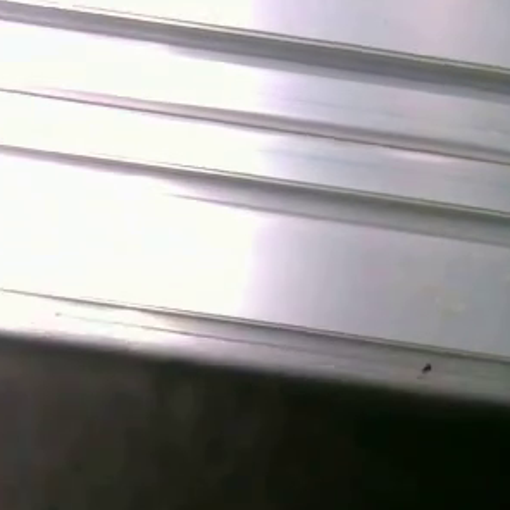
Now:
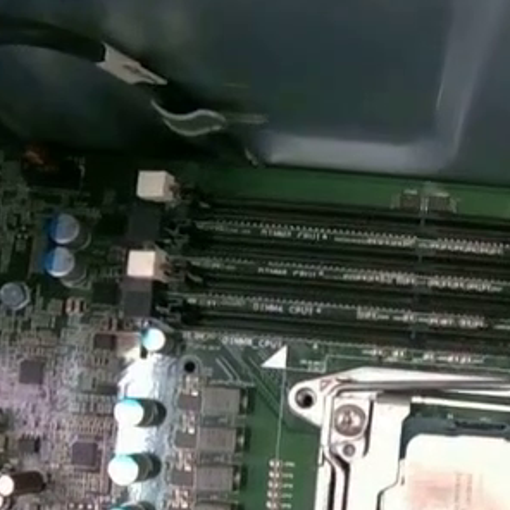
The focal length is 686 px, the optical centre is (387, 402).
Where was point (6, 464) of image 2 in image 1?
out of view
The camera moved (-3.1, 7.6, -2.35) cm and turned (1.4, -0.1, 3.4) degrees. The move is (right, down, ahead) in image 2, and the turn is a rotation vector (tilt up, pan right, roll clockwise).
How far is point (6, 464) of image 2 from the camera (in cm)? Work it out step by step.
Match in image 1: out of view, so can't triangulate
Estimated depth ≈ 18.5 cm
